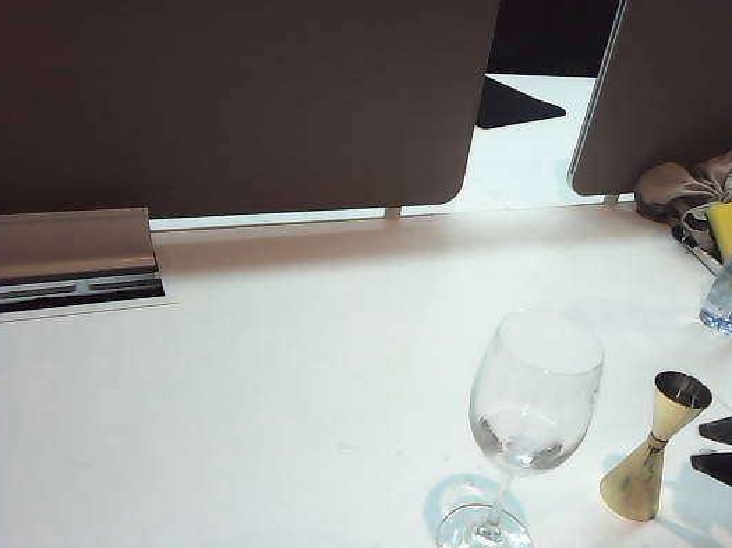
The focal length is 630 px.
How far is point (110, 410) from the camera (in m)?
0.54
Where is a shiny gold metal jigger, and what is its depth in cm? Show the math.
Position in the image: (630, 487)
Edge pixels: (620, 513), (688, 377)
Size in pixels = sqrt((688 - 620)^2 + (513 - 377)^2) = 152 px
Actual size: about 13.2 cm
Distance from the camera = focal length * actual size / size in pixels = 630 * 13.2 / 152 = 54.7 cm
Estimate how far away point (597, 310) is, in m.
0.80
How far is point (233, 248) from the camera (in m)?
0.78
